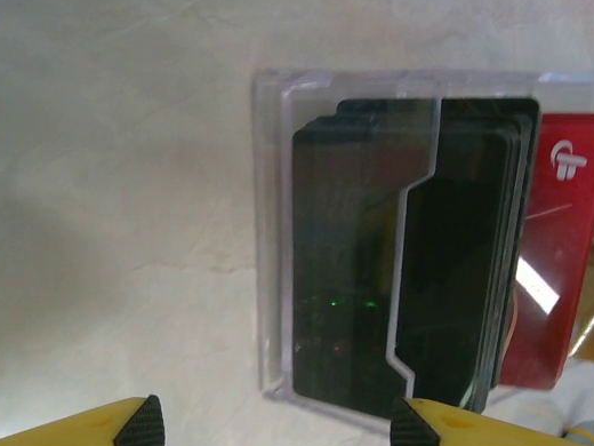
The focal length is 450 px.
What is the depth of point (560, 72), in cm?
24.2
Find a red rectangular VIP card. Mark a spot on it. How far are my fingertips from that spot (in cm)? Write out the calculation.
Where the fingertips would meet: at (277, 421), depth ≈ 9.3 cm
Red rectangular VIP card: at (575, 141), depth ≈ 12.6 cm
Ahead = object depth - fingertip depth = 12.6 - 9.3 = 3.3 cm
Right of the fingertips ≈ 8.5 cm
Down from the fingertips ≈ -6.7 cm
Total distance = √(ahead² + right² + down²) = √(3.3² + 8.5² + (-6.7)²) = 11.3 cm
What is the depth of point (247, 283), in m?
0.139
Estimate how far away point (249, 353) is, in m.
0.147
